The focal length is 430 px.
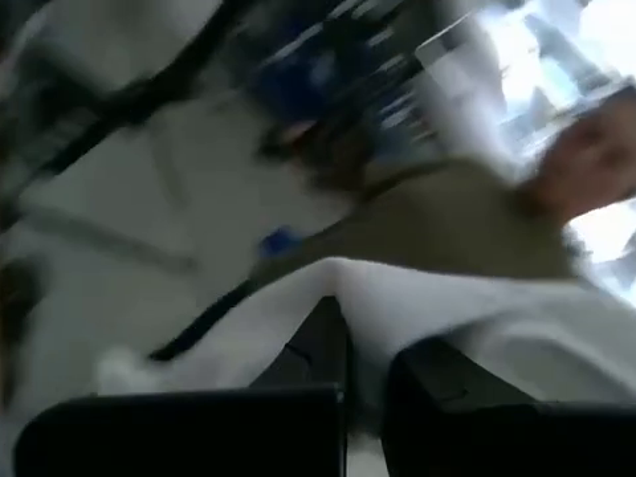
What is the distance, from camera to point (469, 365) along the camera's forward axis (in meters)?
0.07

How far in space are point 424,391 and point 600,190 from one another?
1.964 feet

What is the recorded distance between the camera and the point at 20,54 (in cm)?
56.2

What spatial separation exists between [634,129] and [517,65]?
3298 millimetres

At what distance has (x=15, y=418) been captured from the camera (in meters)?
0.41

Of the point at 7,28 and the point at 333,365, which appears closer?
the point at 333,365

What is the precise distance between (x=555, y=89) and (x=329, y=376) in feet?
12.77

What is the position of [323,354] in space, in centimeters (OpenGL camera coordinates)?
(0.1, -2.0, -7.2)

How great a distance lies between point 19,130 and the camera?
1.983 feet

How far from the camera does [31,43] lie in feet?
1.96

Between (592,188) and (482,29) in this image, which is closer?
(592,188)

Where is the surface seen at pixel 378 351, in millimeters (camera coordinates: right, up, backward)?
(12, -22, -84)

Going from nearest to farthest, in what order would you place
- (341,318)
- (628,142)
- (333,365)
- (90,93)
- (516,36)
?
(333,365) → (341,318) → (628,142) → (90,93) → (516,36)

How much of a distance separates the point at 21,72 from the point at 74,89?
0.19 meters

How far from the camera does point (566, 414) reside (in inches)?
1.37

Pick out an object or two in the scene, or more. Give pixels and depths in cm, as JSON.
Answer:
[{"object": "cloth", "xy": [357, 298], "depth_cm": 9.6}, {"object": "blurred person", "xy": [535, 199], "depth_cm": 57.5}]

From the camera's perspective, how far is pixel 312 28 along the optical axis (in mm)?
3439

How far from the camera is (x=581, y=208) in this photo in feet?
1.82
